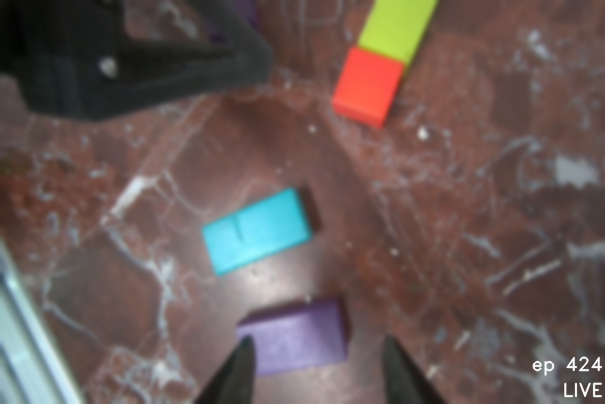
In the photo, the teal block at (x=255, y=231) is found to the left of the gripper.
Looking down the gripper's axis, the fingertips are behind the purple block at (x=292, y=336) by 2.6cm.
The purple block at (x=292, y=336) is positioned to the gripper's left.
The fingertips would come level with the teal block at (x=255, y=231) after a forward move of 5.4cm.
